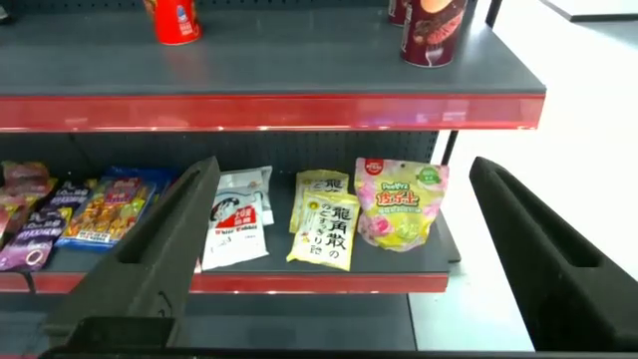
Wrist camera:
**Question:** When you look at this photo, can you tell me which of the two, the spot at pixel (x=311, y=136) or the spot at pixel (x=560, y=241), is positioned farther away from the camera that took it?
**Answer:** the spot at pixel (x=311, y=136)

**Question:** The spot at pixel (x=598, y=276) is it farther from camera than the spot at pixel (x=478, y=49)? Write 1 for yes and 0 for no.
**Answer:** 0

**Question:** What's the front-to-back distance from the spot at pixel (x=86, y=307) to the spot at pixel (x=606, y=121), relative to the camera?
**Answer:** roughly 1951 millimeters

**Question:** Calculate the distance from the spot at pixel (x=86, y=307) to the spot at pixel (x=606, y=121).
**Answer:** roughly 2700 millimeters

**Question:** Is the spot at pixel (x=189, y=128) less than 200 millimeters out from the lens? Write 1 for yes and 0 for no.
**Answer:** 0

